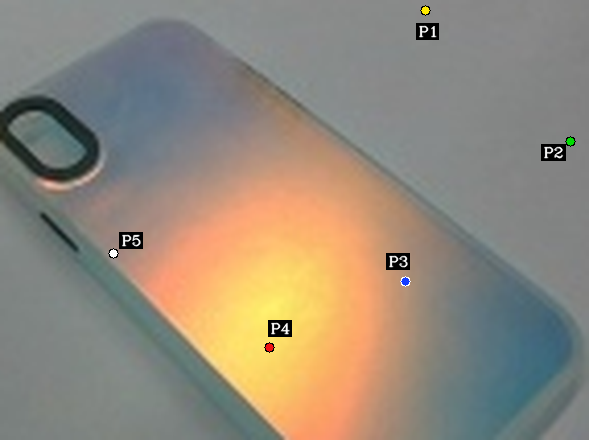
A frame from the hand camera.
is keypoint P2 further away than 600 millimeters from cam no
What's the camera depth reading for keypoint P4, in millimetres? 210 millimeters
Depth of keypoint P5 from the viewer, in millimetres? 220 millimeters
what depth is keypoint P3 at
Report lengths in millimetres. 228 millimeters
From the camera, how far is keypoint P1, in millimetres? 298 millimeters
